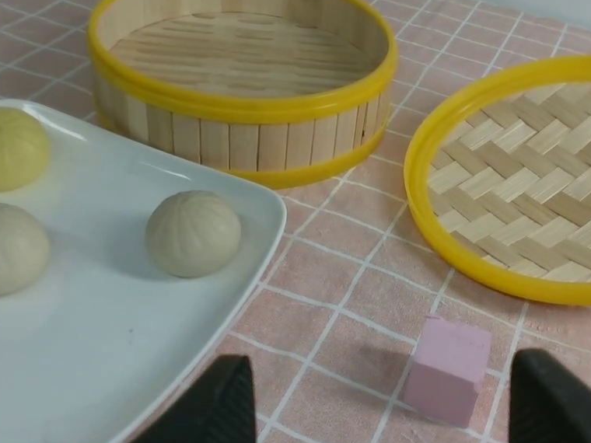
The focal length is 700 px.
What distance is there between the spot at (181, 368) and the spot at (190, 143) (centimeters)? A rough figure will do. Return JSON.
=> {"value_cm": 17}
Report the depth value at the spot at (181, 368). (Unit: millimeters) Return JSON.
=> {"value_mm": 344}
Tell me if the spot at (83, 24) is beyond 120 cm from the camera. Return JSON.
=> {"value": false}
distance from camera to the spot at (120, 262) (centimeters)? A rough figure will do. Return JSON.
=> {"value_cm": 41}
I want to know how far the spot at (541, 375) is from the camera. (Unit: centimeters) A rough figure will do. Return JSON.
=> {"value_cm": 10}
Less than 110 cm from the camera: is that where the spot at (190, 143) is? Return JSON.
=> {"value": true}
